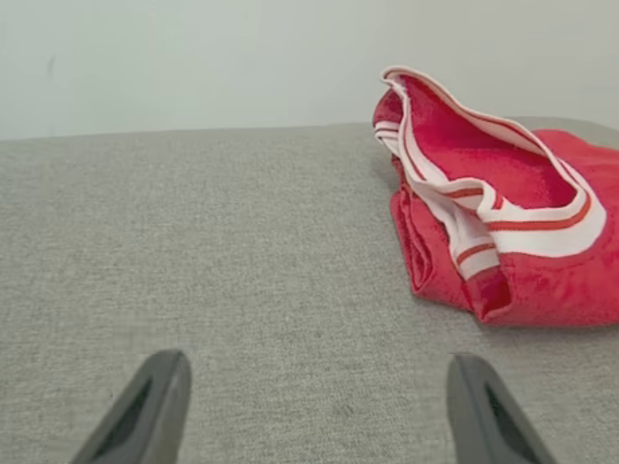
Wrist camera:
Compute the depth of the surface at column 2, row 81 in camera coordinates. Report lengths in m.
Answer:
0.585 m
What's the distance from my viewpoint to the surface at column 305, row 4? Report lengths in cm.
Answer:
58.8 cm
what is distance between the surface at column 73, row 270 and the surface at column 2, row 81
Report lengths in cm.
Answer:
38.8 cm
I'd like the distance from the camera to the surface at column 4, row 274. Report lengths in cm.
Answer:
26.7 cm
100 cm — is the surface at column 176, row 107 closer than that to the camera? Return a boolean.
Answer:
True
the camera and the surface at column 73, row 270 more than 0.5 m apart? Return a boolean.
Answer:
False
